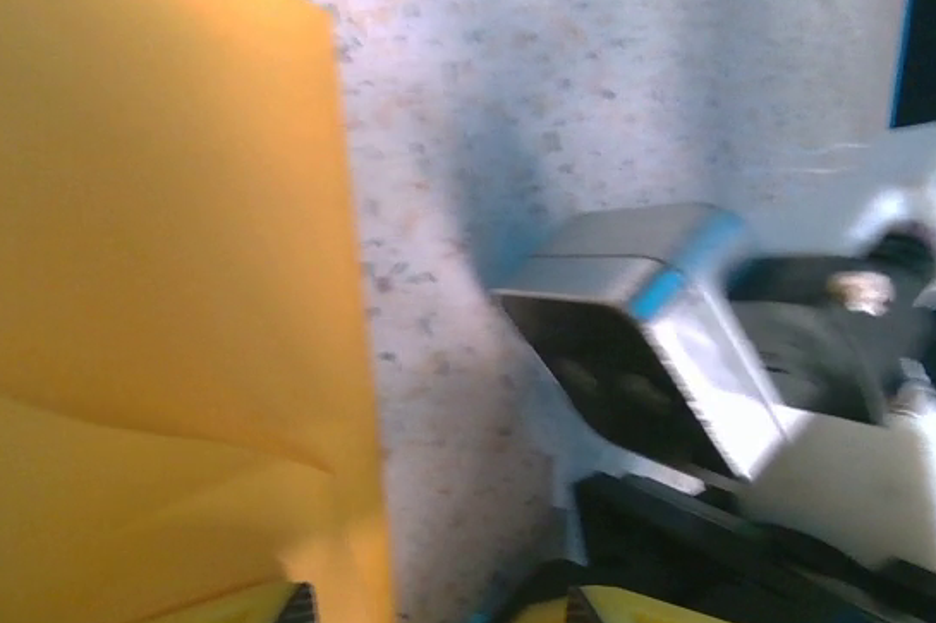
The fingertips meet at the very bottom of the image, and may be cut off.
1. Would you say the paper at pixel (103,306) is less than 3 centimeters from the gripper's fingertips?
No
